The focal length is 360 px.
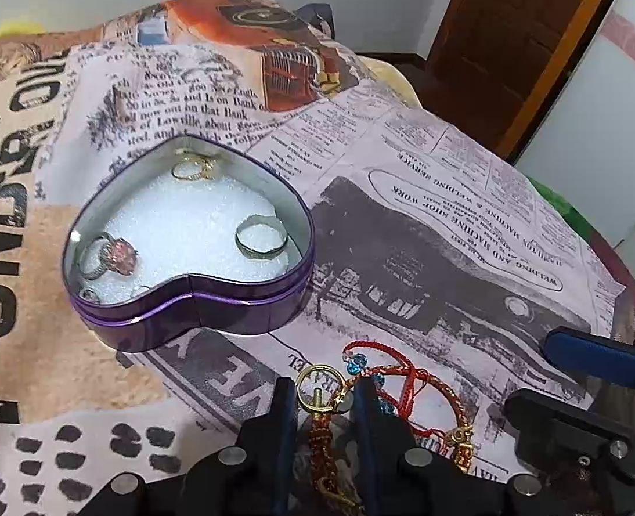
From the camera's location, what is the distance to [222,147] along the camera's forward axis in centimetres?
16.1

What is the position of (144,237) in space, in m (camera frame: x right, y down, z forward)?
(-0.071, -0.010, 0.135)

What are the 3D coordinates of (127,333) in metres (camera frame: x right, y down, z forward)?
(-0.071, 0.026, 0.117)

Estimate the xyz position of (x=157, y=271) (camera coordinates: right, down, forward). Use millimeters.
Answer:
(-61, 4, 126)

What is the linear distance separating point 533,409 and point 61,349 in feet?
0.600

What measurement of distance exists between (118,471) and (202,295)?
7.0 centimetres

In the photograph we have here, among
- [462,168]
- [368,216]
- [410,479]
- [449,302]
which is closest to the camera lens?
[410,479]

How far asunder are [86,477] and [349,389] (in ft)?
0.332

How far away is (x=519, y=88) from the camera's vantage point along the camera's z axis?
1.431m

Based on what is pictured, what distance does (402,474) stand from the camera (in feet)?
0.228

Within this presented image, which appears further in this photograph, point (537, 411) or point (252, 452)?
point (537, 411)

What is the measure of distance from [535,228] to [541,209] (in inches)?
1.50

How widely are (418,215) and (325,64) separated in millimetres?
232

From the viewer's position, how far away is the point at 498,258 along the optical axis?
0.619 feet

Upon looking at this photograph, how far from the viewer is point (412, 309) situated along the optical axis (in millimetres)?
153

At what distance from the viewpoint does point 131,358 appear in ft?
0.411

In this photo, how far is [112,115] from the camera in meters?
0.182

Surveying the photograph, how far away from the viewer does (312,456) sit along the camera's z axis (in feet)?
0.354

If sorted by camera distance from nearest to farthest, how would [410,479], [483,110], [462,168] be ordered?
[410,479]
[462,168]
[483,110]

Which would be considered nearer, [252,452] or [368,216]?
[252,452]

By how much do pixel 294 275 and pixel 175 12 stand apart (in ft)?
2.048

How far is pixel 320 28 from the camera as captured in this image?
1.168 metres

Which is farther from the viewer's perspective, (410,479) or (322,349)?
(322,349)
